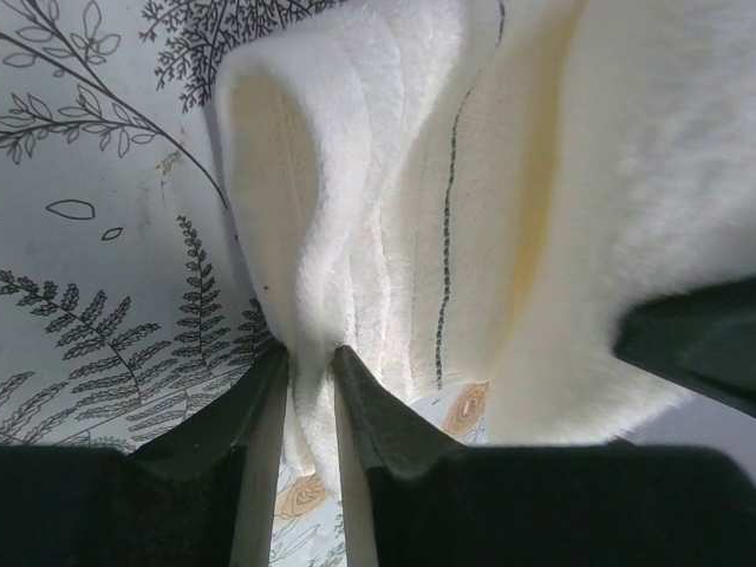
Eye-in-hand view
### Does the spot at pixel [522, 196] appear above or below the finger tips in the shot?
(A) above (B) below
A

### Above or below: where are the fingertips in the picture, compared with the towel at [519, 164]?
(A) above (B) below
B

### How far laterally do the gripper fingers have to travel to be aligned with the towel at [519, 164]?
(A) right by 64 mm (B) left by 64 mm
A

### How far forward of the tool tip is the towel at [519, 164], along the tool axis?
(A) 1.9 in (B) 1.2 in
A

